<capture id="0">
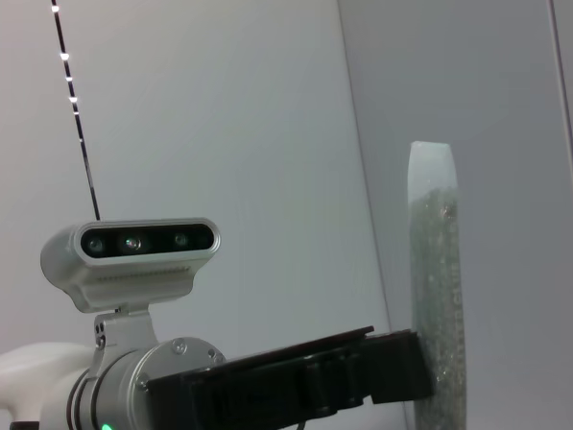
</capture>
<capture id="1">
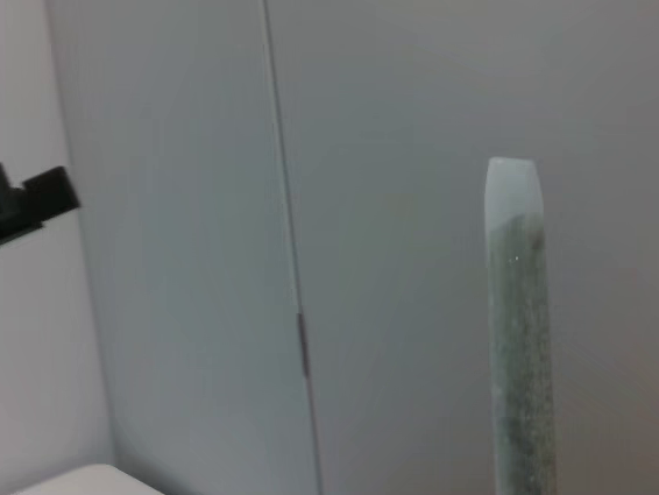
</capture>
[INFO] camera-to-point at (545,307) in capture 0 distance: 50.3 centimeters.
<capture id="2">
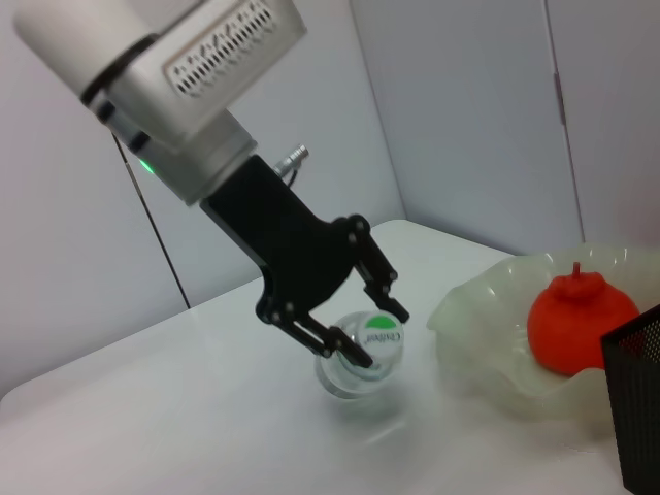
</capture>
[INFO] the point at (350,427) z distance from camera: 52.2 centimeters.
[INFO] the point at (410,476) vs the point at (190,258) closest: The point at (410,476).
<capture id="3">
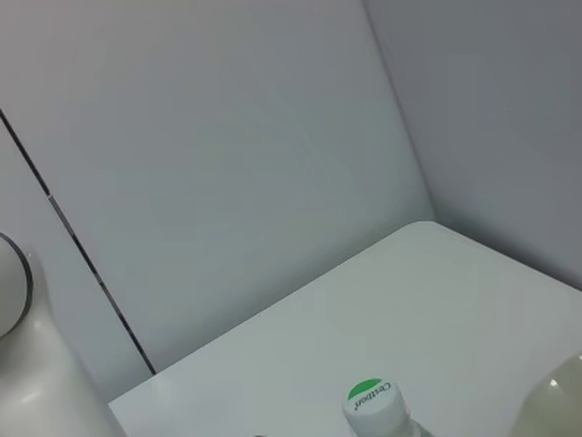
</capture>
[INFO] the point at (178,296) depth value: 92.3 centimeters.
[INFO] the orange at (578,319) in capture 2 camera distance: 48.6 centimeters.
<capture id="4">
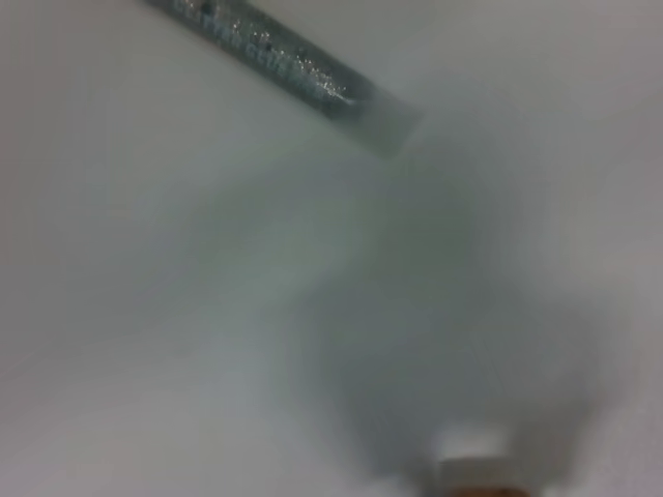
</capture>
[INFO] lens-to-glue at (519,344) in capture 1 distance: 35.3 centimeters.
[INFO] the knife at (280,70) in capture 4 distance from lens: 16.7 centimeters.
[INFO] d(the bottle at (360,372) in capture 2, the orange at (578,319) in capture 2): 17.8 centimeters.
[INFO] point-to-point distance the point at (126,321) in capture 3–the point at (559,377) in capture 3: 46.7 centimeters.
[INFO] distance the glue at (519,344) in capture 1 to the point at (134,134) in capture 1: 43.3 centimeters.
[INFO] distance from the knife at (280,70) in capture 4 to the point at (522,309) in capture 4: 9.5 centimeters.
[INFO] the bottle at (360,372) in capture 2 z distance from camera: 44.4 centimeters.
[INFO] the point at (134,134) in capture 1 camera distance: 65.3 centimeters.
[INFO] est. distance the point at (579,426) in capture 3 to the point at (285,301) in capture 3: 40.9 centimeters.
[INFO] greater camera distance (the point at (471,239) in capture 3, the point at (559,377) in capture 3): The point at (471,239) in capture 3.
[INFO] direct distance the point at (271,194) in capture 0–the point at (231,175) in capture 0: 5.9 centimeters.
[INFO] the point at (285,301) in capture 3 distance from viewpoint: 94.5 centimeters.
